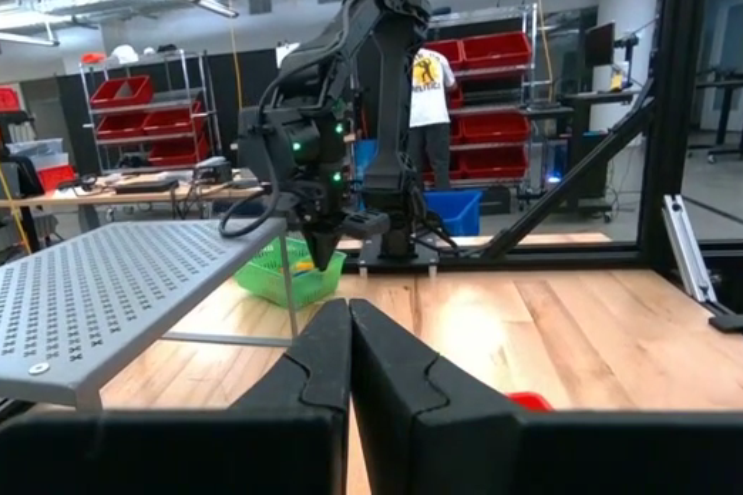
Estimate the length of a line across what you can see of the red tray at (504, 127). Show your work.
Physical size ≈ 47.9 cm
Edges: (463, 129), (530, 126)
Apparent size = √((530 − 463)² + (129 − 126)²) = 67 px
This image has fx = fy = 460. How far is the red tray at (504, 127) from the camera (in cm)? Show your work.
Depth = focal length × physical size / apparent size = 460 × 47.9 / 67 = 328.9 cm
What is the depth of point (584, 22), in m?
3.929
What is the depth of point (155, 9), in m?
4.478
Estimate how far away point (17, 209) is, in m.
2.444
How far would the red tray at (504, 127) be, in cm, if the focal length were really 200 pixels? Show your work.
Depth = focal length × physical size / apparent size = 200 × 47.9 / 67 = 143.0 cm
